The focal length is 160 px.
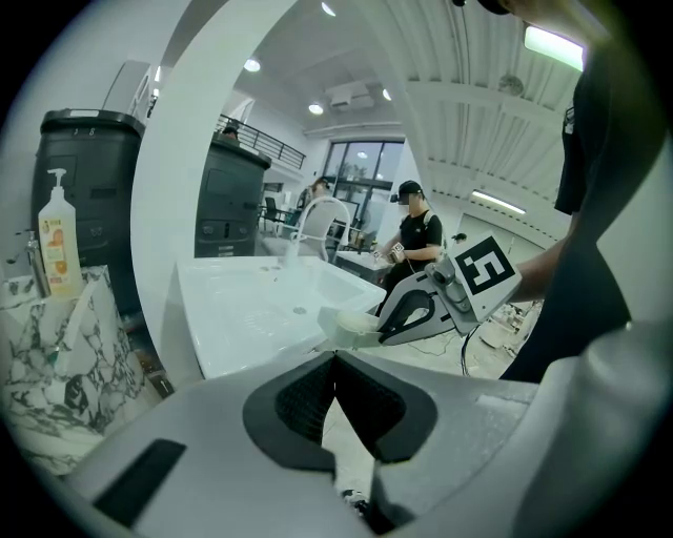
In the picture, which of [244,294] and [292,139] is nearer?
[244,294]

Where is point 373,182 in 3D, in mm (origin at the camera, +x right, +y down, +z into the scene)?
(1354, -3205, 5327)

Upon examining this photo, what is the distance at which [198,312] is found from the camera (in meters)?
0.259

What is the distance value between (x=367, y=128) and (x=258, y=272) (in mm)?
6793

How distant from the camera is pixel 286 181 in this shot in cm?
620.8

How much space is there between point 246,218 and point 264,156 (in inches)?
15.23

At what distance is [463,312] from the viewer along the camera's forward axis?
0.158 metres

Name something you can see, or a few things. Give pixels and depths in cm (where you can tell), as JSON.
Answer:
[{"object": "sink", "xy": [243, 314], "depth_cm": 31.4}, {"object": "dish", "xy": [352, 324]}]

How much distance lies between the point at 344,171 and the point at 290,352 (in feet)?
23.165

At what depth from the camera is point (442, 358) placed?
4.977ft

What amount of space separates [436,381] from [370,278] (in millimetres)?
1317

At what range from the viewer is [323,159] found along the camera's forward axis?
20.115 ft

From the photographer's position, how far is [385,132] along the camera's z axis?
432.0 centimetres

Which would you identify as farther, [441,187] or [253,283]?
[441,187]

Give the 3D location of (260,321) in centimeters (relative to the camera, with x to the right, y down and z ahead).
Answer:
(-16.7, 11.3, 31.8)

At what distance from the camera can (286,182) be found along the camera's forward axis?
6.216 m

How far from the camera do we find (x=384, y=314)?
22.3 centimetres

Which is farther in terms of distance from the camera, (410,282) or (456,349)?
(456,349)
